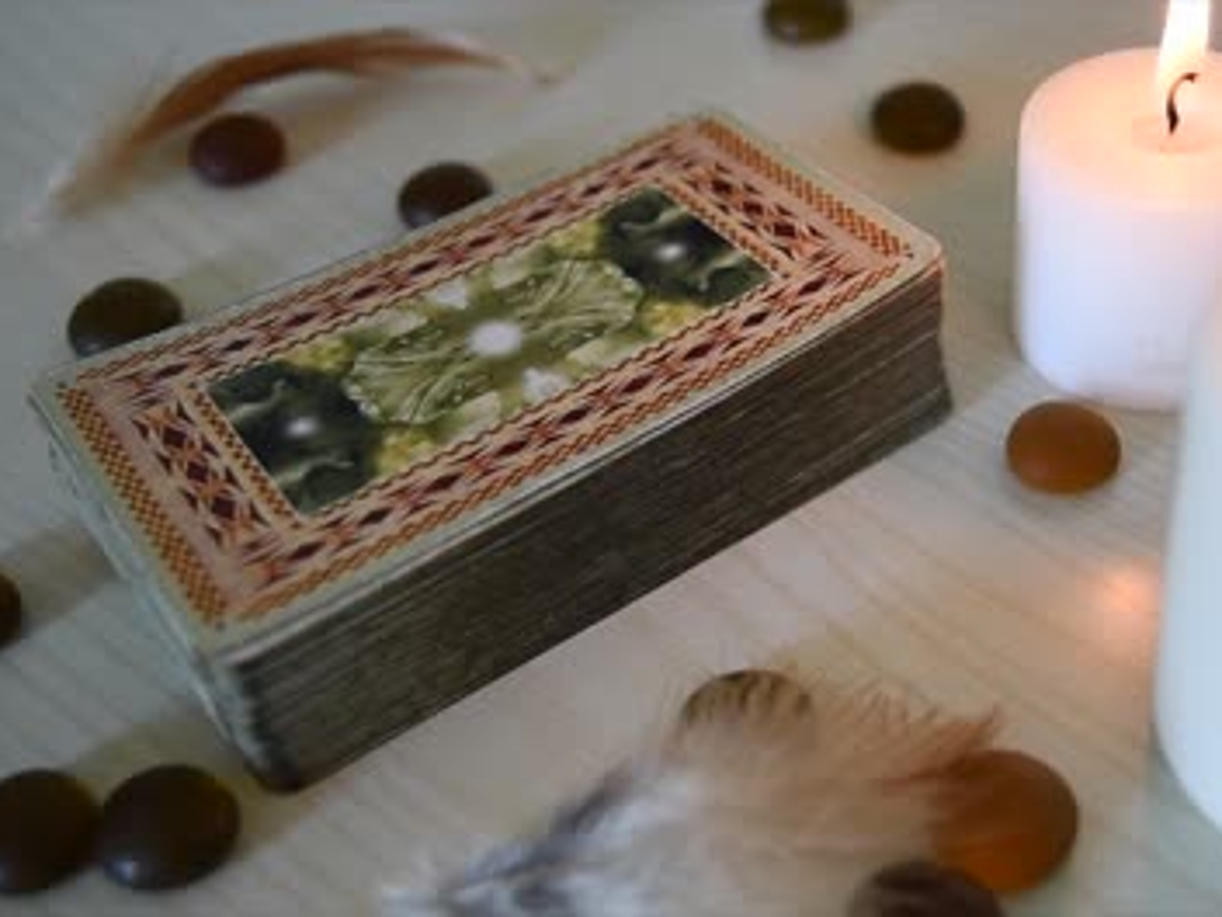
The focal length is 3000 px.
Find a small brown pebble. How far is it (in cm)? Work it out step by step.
Location: (1005, 821)
Edge pixels: (966, 873), (1046, 765)
Apparent size = √((1046 − 966)² + (873 − 765)²) = 134 px
Real size ≈ 1.7 cm
Distance = focal length × real size / apparent size = 3000 × 1.7 / 134 = 38.1 cm
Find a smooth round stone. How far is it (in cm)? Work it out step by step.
Location: (168, 828)
Edge pixels: (98, 856), (234, 800)
Apparent size = √((234 − 98)² + (856 − 800)²) = 147 px
Real size ≈ 1.9 cm
Distance = focal length × real size / apparent size = 3000 × 1.9 / 147 = 38.8 cm
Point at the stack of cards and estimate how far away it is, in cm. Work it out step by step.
Location: (494, 432)
Edge pixels: (126, 578), (939, 251)
Apparent size = √((939 − 126)² + (578 − 251)²) = 876 px
Real size ≈ 11.9 cm
Distance = focal length × real size / apparent size = 3000 × 11.9 / 876 = 40.8 cm
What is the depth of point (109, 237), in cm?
48.9
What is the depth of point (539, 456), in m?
0.394
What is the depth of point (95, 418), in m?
0.406
